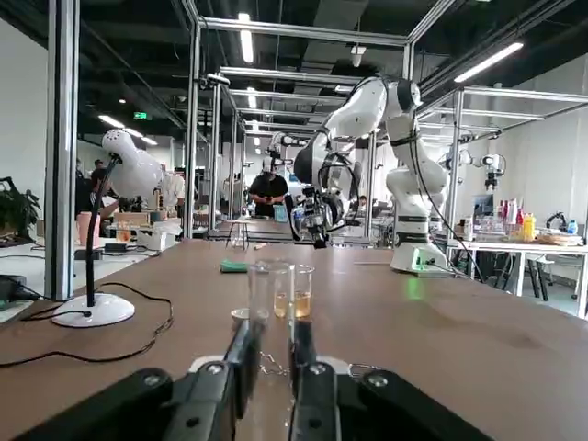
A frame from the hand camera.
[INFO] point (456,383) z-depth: 0.488 m
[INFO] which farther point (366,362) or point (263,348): Point (366,362)
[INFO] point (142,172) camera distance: 0.733 m
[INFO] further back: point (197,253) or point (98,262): Point (197,253)
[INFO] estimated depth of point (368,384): 0.101 m
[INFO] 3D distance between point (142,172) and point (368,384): 0.732 m
